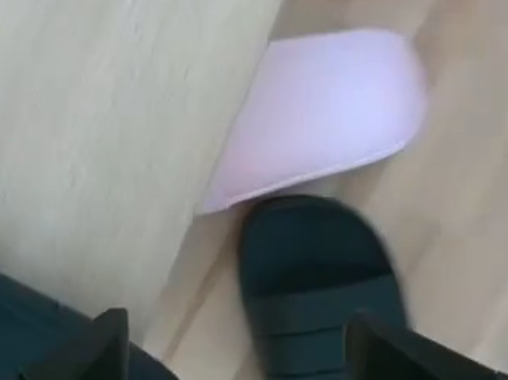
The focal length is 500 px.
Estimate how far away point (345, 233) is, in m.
0.300
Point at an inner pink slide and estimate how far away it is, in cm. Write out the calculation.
Pixel: (336, 104)
Edges: (280, 41), (322, 176)
Size in the image = sqrt((322 - 280)^2 + (176 - 41)^2) = 141 px
Actual size: about 8.3 cm
Depth = focal length * actual size / size in the image = 500 * 8.3 / 141 = 29.4 cm
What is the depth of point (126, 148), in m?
0.168
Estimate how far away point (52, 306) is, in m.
0.151
